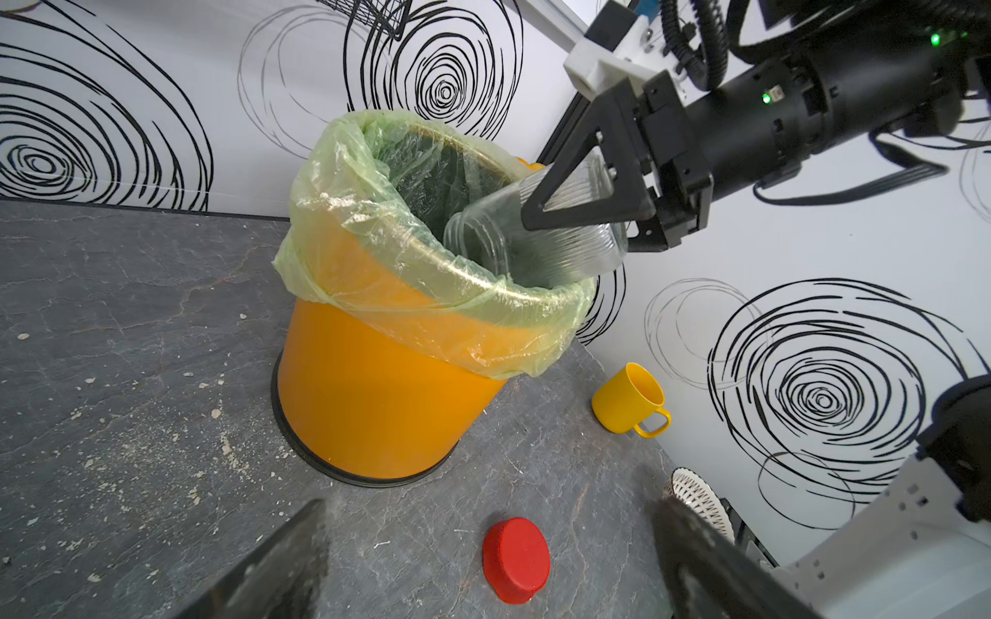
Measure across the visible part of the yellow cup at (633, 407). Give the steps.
Physical size ≈ 11.1 cm
Edge pixels: (609, 430), (659, 385)
Size in pixels = √((659 - 609)² + (430 - 385)²) = 67 px
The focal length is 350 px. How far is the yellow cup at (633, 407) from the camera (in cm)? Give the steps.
Distance from the camera = focal length × physical size / size in pixels = 350 × 11.1 / 67 = 58.0 cm
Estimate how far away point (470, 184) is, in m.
0.37
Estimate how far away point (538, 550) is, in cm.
37.1
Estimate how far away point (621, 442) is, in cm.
60.6
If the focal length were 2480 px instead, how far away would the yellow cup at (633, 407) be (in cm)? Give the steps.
Distance from the camera = focal length × physical size / size in pixels = 2480 × 11.1 / 67 = 410.9 cm
